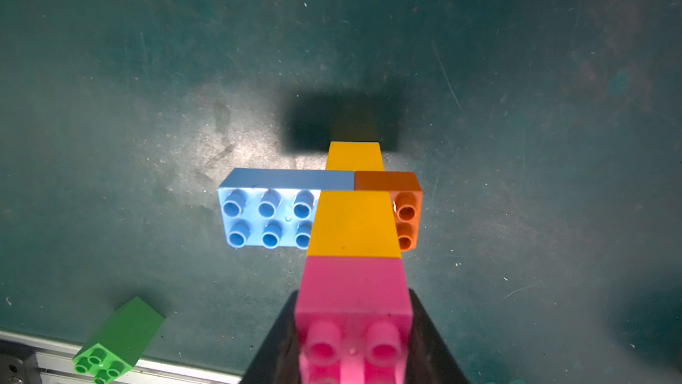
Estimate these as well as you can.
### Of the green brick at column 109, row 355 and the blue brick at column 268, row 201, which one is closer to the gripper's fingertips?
the blue brick

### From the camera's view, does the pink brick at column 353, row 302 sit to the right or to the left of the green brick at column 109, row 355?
right

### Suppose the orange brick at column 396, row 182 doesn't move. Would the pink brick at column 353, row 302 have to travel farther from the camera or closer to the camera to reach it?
farther

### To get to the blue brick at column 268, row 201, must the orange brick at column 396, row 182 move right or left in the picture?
left

